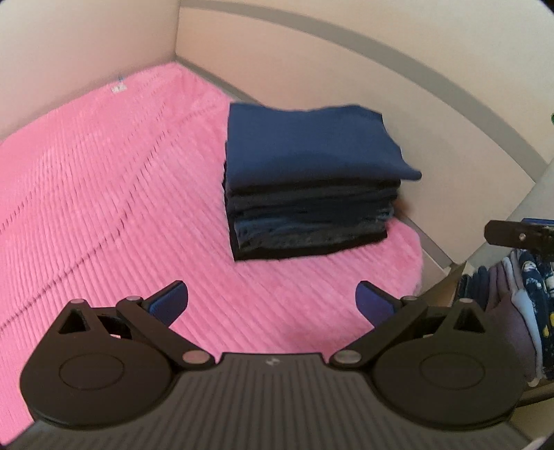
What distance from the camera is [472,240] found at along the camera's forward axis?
47.1 cm

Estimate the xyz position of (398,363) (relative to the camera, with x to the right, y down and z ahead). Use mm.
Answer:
(32, 37, 54)

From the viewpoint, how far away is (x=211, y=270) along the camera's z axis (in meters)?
0.47

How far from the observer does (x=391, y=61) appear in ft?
1.49

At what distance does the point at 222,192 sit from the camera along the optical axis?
1.882ft

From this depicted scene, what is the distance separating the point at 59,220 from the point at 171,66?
3.072 ft

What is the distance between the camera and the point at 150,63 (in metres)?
1.02

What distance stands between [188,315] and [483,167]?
64.5cm

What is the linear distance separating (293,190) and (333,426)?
0.38 meters

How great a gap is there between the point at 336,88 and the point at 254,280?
523mm

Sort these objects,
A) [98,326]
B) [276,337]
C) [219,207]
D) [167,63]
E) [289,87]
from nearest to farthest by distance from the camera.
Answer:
[98,326], [276,337], [219,207], [289,87], [167,63]

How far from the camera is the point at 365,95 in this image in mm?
550

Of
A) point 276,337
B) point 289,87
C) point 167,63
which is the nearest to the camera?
point 276,337

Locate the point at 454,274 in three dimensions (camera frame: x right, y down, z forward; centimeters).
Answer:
(43.9, 12.5, 51.0)

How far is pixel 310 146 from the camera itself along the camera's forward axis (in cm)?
42.0

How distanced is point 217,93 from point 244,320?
78.9cm

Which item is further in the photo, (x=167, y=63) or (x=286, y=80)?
(x=167, y=63)

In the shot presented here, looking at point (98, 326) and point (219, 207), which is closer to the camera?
point (98, 326)

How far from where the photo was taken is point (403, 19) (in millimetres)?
375

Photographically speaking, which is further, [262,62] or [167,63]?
[167,63]

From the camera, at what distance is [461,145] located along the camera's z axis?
1.377ft

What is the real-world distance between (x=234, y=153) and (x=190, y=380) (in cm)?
40.5

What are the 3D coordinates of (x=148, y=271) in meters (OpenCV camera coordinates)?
(-0.242, 0.094, 0.446)
